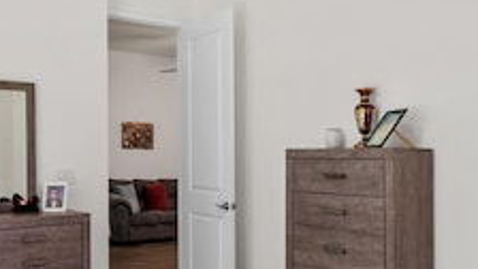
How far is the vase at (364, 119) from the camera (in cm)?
350.8
